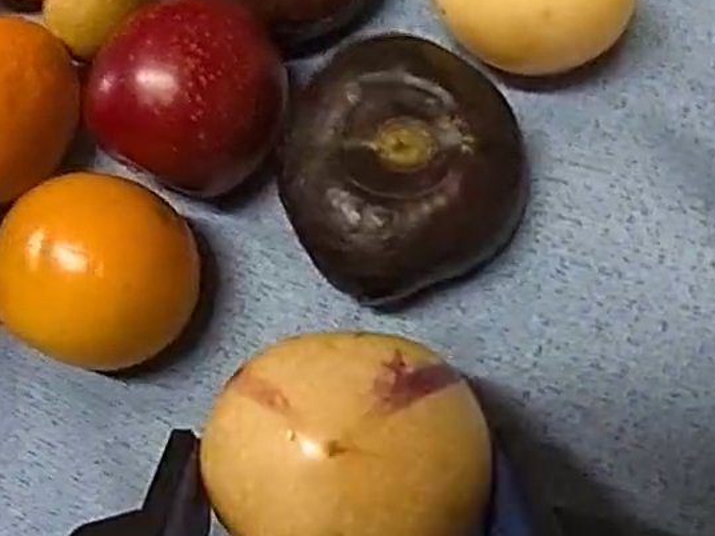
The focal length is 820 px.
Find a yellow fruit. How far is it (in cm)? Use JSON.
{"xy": [347, 466], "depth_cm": 9.8}
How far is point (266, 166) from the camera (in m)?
0.166
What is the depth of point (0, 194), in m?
0.164
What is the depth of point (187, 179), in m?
0.151
